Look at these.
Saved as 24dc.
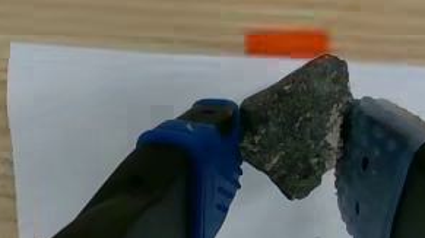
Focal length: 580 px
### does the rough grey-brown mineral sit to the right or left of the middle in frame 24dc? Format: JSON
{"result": "right"}

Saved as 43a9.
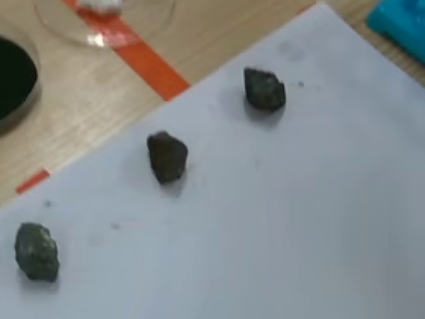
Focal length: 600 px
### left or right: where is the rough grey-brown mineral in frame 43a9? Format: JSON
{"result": "left"}

